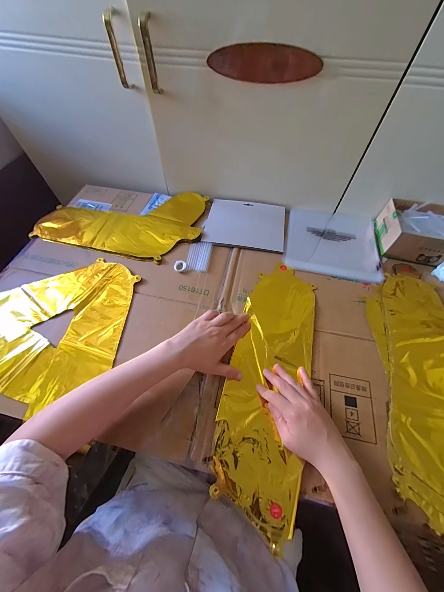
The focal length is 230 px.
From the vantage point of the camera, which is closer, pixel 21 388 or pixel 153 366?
pixel 153 366

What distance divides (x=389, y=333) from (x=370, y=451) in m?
0.203

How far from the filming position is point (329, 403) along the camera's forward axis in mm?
365

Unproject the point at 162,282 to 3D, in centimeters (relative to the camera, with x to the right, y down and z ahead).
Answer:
(-12.6, -2.8, 48.2)

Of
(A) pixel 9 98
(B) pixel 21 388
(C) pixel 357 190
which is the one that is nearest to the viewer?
(B) pixel 21 388

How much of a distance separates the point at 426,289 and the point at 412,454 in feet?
1.034

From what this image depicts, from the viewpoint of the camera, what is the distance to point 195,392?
1.221ft

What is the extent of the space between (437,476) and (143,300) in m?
0.540

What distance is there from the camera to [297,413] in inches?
12.41

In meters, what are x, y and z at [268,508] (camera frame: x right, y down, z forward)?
(0.060, 0.276, 0.295)

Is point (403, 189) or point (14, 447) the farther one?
point (403, 189)

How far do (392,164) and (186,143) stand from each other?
0.481 m

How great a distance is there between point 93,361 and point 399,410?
0.505 m

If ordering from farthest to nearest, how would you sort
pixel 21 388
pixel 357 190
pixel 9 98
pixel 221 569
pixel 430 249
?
pixel 9 98 > pixel 357 190 > pixel 430 249 > pixel 21 388 > pixel 221 569

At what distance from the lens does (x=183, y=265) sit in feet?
1.630

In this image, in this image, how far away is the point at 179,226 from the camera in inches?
22.24

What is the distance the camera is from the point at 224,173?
0.603 m

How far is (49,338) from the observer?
1.349ft

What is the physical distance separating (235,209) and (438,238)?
446 millimetres

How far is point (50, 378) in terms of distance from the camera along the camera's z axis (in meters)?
0.379

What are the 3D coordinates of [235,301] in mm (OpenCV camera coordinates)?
(27, 11, 458)

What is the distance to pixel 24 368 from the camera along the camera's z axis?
38.4cm

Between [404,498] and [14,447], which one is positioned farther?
[404,498]
